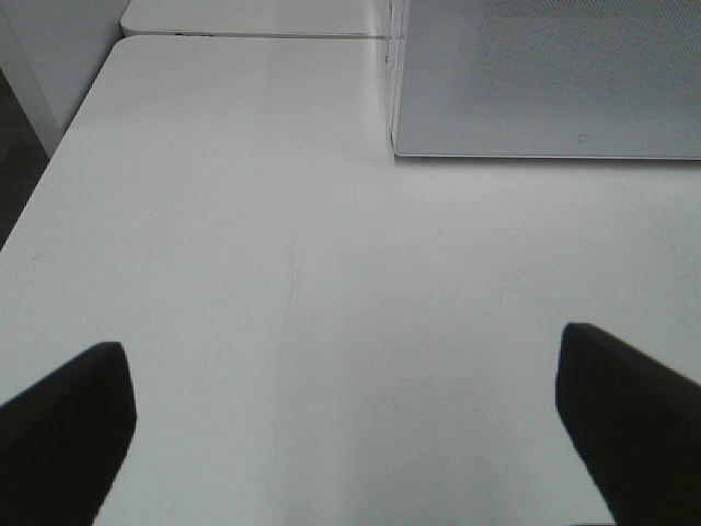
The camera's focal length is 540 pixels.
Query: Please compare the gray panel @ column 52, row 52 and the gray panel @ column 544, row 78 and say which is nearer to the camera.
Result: gray panel @ column 544, row 78
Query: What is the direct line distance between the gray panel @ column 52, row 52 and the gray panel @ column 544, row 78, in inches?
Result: 18.7
